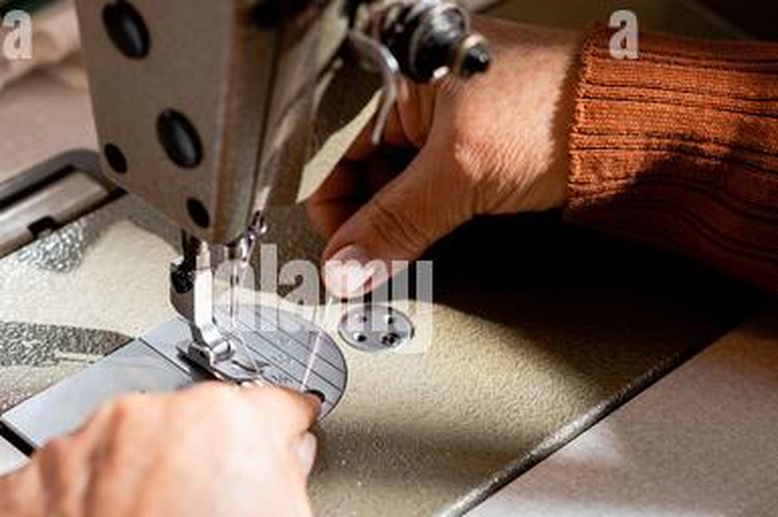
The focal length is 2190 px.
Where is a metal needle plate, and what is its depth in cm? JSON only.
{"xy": [174, 372], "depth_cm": 60.8}
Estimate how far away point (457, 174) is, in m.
0.634
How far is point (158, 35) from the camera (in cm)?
52.2
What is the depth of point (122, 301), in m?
0.634
